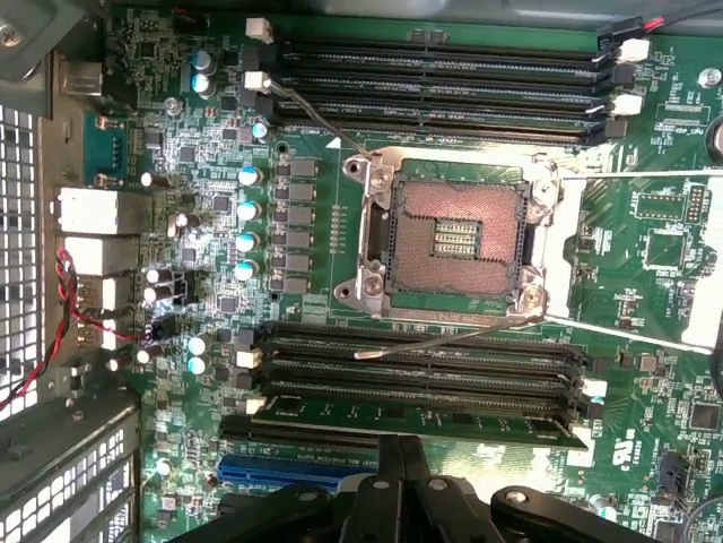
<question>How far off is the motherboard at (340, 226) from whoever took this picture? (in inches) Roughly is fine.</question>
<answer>8 inches from the camera.</answer>
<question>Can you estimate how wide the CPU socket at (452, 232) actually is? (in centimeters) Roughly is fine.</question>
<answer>About 6 centimeters.</answer>
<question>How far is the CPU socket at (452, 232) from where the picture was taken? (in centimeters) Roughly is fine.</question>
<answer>Roughly 20 centimeters from the viewpoint.</answer>
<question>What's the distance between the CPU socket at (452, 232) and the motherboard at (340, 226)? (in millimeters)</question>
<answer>Straight line: 50 millimeters.</answer>
